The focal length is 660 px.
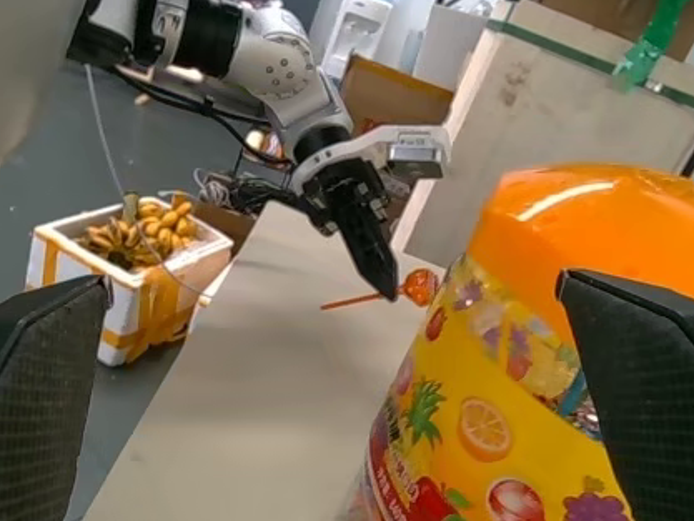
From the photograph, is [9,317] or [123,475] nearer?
[9,317]

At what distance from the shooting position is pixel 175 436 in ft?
1.178

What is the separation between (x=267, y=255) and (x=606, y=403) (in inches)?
19.85

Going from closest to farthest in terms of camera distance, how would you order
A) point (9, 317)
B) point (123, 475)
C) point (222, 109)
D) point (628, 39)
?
point (9, 317), point (123, 475), point (222, 109), point (628, 39)

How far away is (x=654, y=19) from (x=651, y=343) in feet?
3.257

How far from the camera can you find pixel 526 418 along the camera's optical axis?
197mm

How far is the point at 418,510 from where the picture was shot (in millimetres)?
232

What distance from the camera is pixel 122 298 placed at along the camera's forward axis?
4.627ft

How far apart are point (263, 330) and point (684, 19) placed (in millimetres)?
815

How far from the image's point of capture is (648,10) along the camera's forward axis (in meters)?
0.936

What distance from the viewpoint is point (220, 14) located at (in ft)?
1.409

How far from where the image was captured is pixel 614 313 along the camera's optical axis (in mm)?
91

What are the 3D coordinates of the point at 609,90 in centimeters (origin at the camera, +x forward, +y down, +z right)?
(98.4, -25.2, 38.8)

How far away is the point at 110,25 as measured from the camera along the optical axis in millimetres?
385

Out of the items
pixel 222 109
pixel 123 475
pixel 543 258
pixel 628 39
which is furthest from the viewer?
pixel 628 39

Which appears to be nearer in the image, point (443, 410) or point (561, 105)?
point (443, 410)

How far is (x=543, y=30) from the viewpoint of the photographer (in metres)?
0.957

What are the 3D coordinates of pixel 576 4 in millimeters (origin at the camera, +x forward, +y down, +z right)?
(943, -367, 327)

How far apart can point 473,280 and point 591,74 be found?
86.9cm

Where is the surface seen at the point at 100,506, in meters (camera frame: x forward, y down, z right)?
(0.299, 0.115, -0.115)

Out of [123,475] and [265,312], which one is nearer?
[123,475]

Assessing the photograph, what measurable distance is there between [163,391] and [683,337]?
349mm

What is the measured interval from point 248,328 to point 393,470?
248 millimetres
